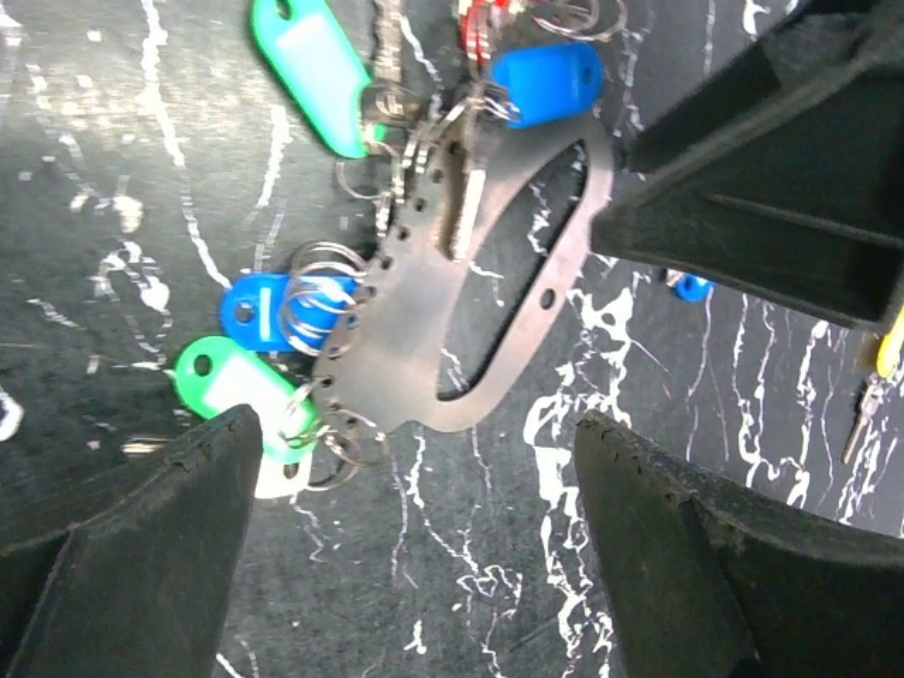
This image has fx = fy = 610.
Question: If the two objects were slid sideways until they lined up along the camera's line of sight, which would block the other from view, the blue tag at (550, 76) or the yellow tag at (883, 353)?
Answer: the blue tag

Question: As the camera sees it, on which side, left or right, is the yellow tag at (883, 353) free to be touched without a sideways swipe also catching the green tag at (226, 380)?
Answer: right

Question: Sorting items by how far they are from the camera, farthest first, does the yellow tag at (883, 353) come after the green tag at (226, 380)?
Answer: no

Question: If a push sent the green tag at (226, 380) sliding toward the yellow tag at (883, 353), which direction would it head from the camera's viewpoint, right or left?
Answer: right

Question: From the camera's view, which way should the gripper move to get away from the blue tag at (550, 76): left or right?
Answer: left

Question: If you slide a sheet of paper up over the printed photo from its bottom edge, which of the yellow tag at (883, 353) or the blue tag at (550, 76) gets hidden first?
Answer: the yellow tag

